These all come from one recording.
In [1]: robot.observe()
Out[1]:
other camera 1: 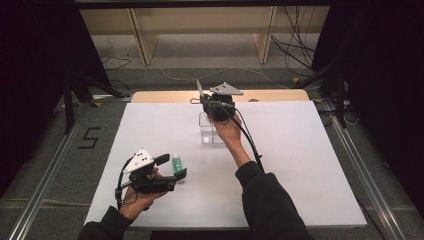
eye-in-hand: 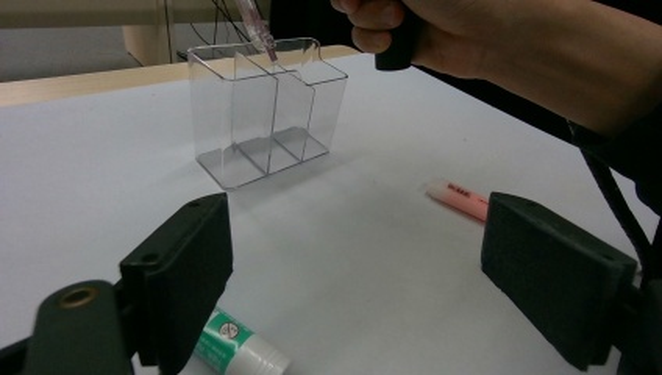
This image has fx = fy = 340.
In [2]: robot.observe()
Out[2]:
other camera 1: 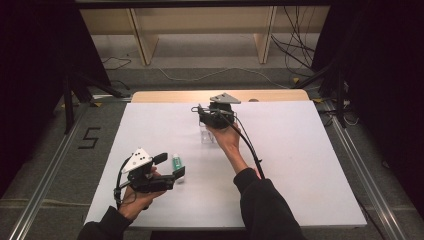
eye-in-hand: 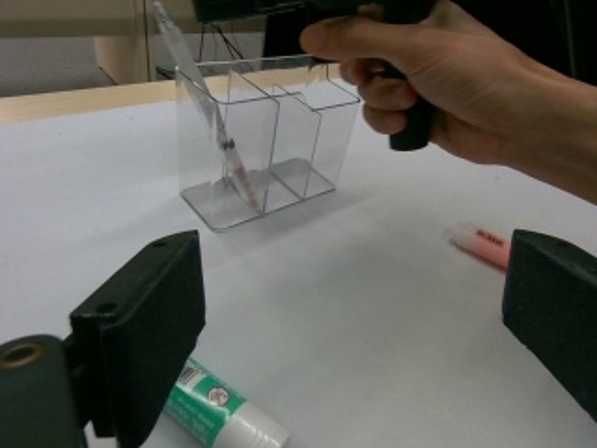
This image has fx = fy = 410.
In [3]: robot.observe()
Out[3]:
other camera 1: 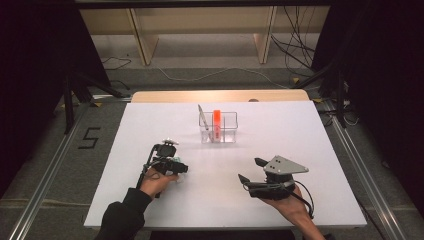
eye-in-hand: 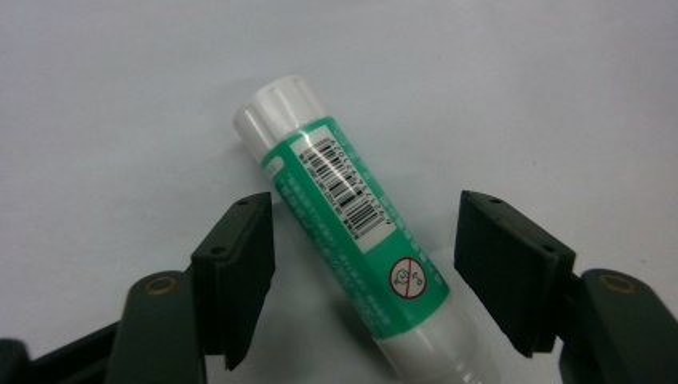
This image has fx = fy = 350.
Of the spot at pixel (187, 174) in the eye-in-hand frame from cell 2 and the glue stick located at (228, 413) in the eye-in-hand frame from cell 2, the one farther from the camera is the spot at pixel (187, 174) in the eye-in-hand frame from cell 2.
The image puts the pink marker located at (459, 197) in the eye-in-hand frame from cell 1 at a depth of 0.323 m.
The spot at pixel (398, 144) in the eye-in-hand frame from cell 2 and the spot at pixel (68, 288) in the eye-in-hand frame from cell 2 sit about 0.213 m from each other.
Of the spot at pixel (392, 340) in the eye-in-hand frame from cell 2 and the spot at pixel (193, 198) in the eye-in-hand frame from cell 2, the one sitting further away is the spot at pixel (193, 198) in the eye-in-hand frame from cell 2.
